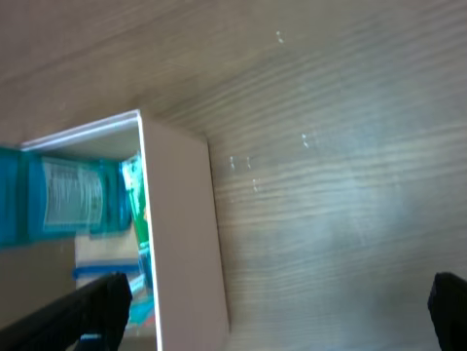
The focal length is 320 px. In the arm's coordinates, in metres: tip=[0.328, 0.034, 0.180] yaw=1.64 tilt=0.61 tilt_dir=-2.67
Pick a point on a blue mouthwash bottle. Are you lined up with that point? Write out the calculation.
Blue mouthwash bottle: pixel (41, 198)
Where the gripper would land if lowered vertically: (333, 240)
Gap right in the image ≈ -0.217 m
Gap up in the image ≈ 0.034 m
Image right, in the arm's axes = (cos(yaw), sin(yaw)) = (cos(1.64), sin(1.64)) = (-0.069, 0.998)
Image up, in the arm's axes = (-sin(yaw), cos(yaw)) = (-0.998, -0.069)
Move = gap right * image right + gap up * image up = -0.217 * (-0.069, 0.998) + 0.034 * (-0.998, -0.069) = (-0.019, -0.219) m
Goal = tip + move = (0.328, 0.034) + (-0.019, -0.219) = (0.309, -0.185) m
Length of the move = sqrt((-0.019)^2 + (-0.219)^2) = 0.220 m
Lined up (within 0.02 m)? 0.220 >= 0.02, so no
